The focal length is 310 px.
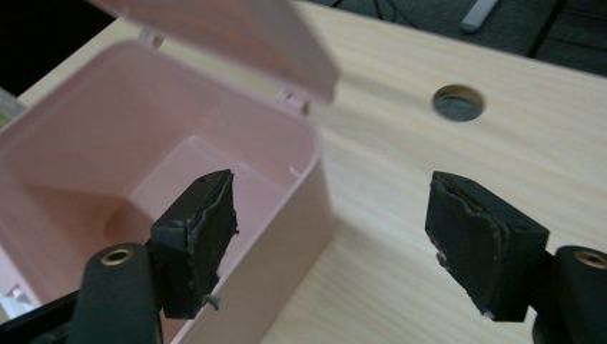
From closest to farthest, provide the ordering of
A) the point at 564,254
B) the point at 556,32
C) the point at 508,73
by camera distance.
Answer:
the point at 564,254
the point at 508,73
the point at 556,32

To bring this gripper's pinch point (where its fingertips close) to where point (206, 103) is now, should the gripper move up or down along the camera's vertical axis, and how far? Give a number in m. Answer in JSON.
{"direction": "up", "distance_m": 0.062}

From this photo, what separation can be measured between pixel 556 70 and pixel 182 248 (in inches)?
15.32

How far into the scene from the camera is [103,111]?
0.874ft

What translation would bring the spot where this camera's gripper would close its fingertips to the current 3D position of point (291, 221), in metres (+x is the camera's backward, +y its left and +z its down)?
(-0.068, 0.016, 0.022)

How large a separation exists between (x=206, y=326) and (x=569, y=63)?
4.520ft

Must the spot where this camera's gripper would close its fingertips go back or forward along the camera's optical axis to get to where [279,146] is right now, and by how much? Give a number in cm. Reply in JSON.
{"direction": "forward", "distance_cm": 12.3}

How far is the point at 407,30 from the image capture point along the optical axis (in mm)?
378

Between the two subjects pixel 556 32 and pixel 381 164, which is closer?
pixel 381 164

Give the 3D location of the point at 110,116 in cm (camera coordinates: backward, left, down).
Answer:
(-27.4, 17.0, -4.8)

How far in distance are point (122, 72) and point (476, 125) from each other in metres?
0.32

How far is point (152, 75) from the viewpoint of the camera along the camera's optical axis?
26.8 cm

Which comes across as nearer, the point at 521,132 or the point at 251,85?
the point at 521,132

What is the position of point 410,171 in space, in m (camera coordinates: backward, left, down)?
(-0.286, -0.099, 0.000)

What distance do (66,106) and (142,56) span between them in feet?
0.23

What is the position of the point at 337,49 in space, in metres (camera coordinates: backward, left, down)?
(-0.385, -0.042, -0.151)

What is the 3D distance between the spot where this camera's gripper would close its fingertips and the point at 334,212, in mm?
171

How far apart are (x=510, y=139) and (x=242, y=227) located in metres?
0.26

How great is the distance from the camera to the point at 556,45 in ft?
3.59

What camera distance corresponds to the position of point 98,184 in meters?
0.29

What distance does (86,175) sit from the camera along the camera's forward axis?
27.7 centimetres

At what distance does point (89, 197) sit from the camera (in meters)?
0.29

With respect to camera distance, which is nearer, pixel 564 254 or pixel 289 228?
pixel 564 254

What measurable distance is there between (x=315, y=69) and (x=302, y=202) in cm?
7.6

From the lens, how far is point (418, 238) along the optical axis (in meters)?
0.26

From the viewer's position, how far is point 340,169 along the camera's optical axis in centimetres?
30.1

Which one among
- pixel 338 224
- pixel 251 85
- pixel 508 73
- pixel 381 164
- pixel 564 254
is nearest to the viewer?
pixel 564 254
